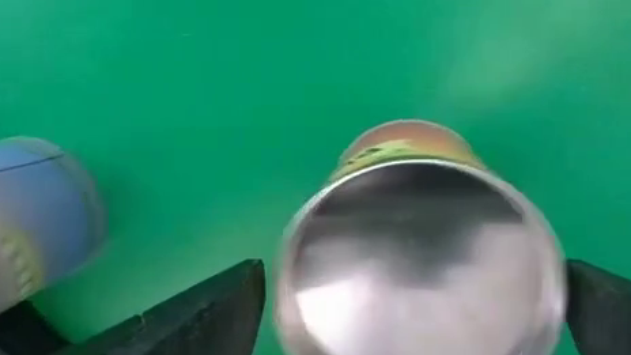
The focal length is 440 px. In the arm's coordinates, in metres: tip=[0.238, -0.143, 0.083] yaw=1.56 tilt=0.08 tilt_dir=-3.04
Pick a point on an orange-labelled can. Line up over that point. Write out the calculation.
Orange-labelled can: pixel (419, 291)
Spot straight below the gripper: (414, 277)
Offset right in the image ≈ 0.001 m
Offset up in the image ≈ 0.000 m
Image right, in the arm's axes = (cos(yaw), sin(yaw)) = (cos(1.56), sin(1.56)) = (0.011, 1.000)
Image up, in the arm's axes = (-sin(yaw), cos(yaw)) = (-1.000, 0.011)
Move = offset right * image right + offset up * image up = 0.001 * (0.011, 1.000) + 0.000 * (-1.000, 0.011) = (0.000, 0.001) m
New position = tip + move = (0.238, -0.143) + (0.000, 0.001) = (0.238, -0.142) m
Distance to move = sqrt(0.000^2 + 0.001^2) = 0.001 m
Lined up to begin with (within 0.02 m)? 0.001 < 0.02, so yes
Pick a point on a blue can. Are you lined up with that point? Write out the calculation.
Blue can: pixel (3, 246)
Spot straight below the gripper: (414, 277)
Offset right in the image ≈ -0.148 m
Offset up in the image ≈ -0.011 m (as if seen from straight overhead; perspective puts the point's pixel above the landing spot)
Image right, in the arm's axes = (cos(yaw), sin(yaw)) = (cos(1.56), sin(1.56)) = (0.011, 1.000)
Image up, in the arm's axes = (-sin(yaw), cos(yaw)) = (-1.000, 0.011)
Move = offset right * image right + offset up * image up = -0.148 * (0.011, 1.000) + (-0.011) * (-1.000, 0.011) = (0.009, -0.148) m
New position = tip + move = (0.238, -0.143) + (0.009, -0.148) = (0.247, -0.291) m
Distance to move = sqrt(0.009^2 + (-0.148)^2) = 0.148 m
Lined up (within 0.02 m)? 0.148 >= 0.02, so no
